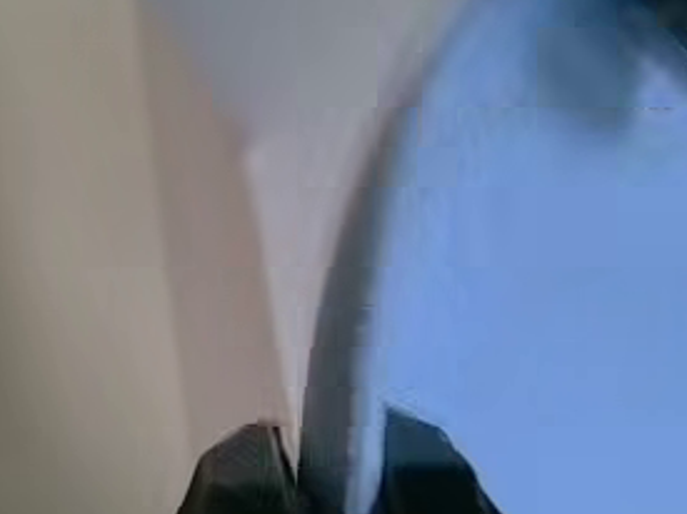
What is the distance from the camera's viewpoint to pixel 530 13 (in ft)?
0.436

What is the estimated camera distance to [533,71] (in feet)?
0.463

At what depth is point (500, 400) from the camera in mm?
127

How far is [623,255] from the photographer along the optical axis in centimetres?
15.6

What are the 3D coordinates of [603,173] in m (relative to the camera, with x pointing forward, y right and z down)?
(0.155, 0.038, -0.012)

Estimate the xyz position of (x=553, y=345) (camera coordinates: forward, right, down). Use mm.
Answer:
(140, 28, 12)

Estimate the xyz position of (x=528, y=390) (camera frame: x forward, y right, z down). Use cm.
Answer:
(13.3, 2.4, 1.8)

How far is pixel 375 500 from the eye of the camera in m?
0.074

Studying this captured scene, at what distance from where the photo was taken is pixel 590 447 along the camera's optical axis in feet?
0.454

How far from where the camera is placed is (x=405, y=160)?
0.095 meters

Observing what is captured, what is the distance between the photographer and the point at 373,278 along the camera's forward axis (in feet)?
0.281

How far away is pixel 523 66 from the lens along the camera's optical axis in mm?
139

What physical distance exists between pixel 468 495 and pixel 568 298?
0.239ft
